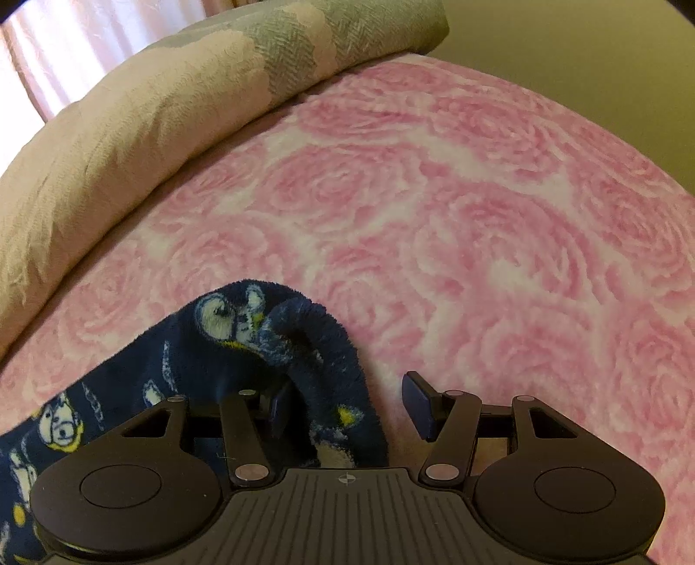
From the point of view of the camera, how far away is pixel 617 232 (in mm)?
161

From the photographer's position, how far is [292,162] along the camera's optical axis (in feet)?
0.811

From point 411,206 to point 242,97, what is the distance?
0.651 feet

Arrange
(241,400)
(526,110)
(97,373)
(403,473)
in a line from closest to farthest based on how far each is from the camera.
(403,473) → (241,400) → (97,373) → (526,110)

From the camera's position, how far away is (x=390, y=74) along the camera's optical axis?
12.20 inches

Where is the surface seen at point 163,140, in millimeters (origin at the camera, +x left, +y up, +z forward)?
(159, 141, 228)

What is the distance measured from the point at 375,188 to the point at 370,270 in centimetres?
6.9

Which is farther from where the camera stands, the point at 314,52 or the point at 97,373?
the point at 314,52

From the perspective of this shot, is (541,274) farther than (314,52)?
No

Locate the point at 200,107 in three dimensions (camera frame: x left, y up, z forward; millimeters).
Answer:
(128, 173, 232)

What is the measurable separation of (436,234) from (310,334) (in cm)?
11.2

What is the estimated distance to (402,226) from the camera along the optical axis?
193 mm

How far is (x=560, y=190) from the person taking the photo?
18.7 centimetres

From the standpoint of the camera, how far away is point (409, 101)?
27.4cm

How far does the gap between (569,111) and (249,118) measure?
344 mm

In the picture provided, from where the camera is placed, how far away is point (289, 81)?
0.273 metres

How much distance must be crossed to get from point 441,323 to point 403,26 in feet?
1.290

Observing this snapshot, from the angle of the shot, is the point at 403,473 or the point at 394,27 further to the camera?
the point at 394,27

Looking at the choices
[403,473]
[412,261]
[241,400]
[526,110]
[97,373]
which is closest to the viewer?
[403,473]

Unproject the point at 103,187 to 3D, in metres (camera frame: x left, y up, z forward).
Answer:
(0.207, 0.097, 0.209)

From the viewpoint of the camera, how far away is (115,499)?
0.127 ft

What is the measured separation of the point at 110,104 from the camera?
0.205 m

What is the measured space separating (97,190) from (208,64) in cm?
15.0
